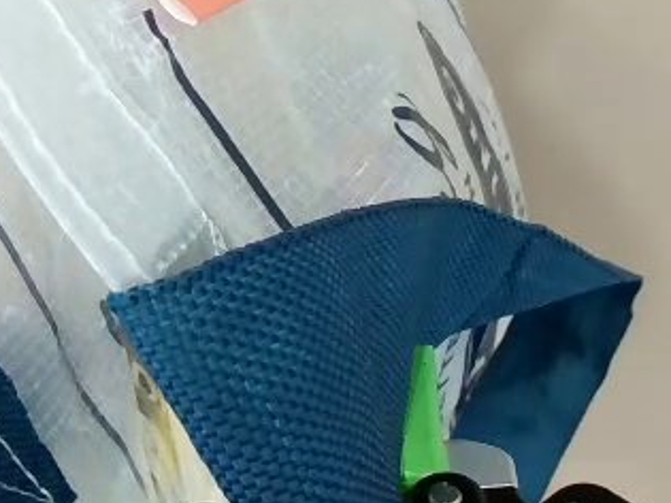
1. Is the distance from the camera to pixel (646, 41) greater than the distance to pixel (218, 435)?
yes
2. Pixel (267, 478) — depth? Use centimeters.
9.3 cm
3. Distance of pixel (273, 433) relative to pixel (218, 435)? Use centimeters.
0.7 cm
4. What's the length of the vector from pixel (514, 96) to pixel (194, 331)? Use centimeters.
28.5 cm
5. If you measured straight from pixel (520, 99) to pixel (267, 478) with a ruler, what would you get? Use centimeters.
28.8 cm
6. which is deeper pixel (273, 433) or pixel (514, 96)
pixel (514, 96)
